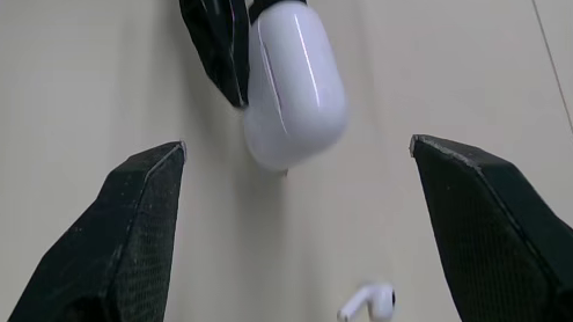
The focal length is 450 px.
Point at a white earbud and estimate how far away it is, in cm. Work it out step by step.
Location: (376, 294)
Edges: (344, 306), (395, 301)
Size in the image = √((395 − 344)² + (306 − 301)²) = 51 px
Actual size ≈ 2.7 cm
Depth = focal length × actual size ÷ size in the image = 450 × 2.7 ÷ 51 = 23.8 cm
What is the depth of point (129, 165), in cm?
8.4
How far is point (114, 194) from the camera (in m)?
0.073
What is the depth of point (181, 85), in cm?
25.2
